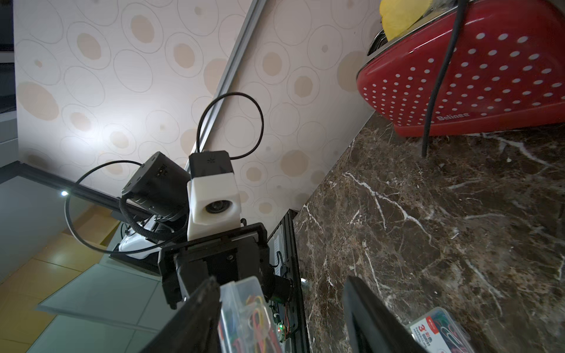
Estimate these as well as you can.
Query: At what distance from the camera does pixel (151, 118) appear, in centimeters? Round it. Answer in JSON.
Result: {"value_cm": 63}
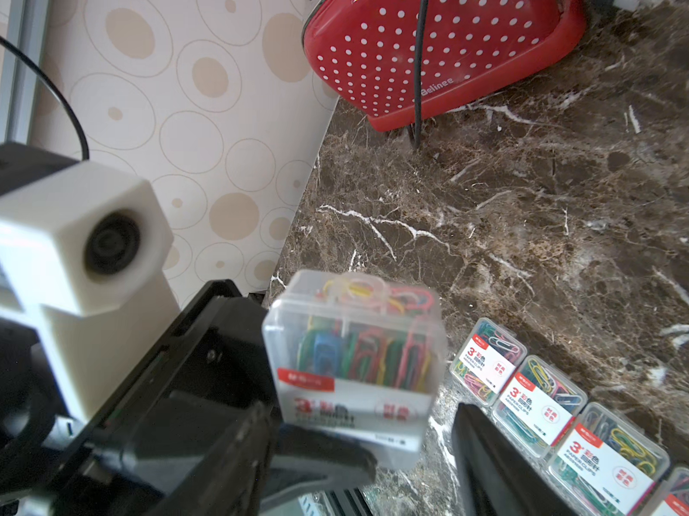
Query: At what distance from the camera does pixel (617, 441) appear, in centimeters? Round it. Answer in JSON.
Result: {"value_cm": 21}
